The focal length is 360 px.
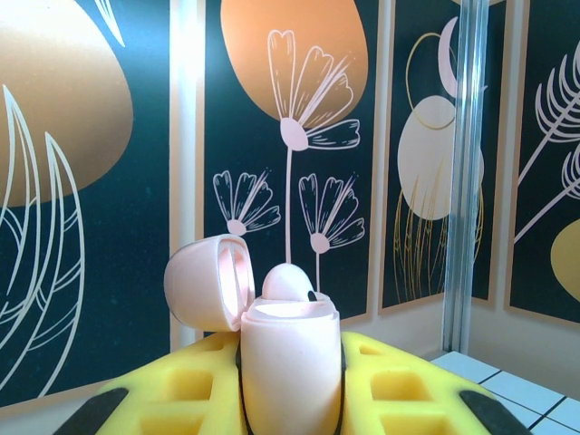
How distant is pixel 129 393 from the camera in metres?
0.065

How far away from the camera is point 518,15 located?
26.91 inches

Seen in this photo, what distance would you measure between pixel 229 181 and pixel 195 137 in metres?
0.070

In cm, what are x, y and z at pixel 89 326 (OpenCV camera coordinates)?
(-21.6, 11.6, 38.5)

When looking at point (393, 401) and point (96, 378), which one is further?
point (96, 378)

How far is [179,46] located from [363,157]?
0.333 m

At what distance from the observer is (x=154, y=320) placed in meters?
0.425

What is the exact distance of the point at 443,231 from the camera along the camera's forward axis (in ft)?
2.529

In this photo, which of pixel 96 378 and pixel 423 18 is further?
pixel 423 18

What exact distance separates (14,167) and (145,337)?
0.741 ft

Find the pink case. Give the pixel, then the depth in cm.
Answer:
(287, 349), 7.0 cm

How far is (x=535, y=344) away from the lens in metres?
0.682

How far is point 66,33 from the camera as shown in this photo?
353 mm

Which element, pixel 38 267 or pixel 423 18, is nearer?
pixel 38 267

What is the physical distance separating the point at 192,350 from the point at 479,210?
2.637 ft

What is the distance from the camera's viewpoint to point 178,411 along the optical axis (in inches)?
2.44

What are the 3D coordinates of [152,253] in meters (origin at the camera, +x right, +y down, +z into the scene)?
(-0.159, 0.039, 0.418)

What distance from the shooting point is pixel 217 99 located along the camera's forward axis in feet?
1.473
